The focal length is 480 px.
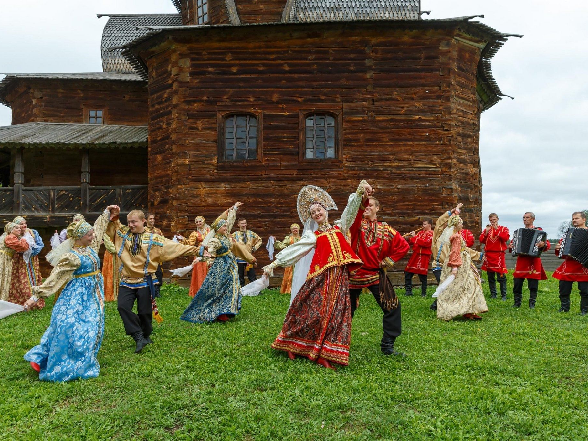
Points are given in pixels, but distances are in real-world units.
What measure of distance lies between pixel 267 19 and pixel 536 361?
12.4m

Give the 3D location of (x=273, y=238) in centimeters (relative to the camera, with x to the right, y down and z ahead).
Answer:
(-54, 46, 1246)

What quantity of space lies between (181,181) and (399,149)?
5.94 meters

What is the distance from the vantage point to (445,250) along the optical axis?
884 cm

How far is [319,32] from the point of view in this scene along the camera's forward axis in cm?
1298

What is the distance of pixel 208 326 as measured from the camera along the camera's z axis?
7373 mm

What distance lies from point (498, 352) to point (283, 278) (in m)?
6.54

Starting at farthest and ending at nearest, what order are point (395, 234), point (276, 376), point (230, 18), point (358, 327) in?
point (230, 18) > point (358, 327) > point (395, 234) > point (276, 376)

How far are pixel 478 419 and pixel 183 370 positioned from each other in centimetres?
291

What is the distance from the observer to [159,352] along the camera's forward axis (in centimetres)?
586

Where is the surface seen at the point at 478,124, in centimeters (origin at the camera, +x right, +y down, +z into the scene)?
(659, -341, 1727)

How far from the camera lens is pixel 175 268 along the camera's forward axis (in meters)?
13.1

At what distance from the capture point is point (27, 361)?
206 inches

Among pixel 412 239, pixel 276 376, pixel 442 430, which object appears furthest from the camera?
pixel 412 239

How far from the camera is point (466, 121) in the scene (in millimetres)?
13434

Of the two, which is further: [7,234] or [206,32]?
[206,32]

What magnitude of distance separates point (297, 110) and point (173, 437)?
34.9ft

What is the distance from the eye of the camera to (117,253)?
608cm

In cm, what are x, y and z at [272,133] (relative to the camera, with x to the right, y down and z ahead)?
(-58, -237, 1317)

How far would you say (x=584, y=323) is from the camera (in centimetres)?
775

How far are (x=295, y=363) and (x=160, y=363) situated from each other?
1504 mm

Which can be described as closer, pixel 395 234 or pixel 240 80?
pixel 395 234
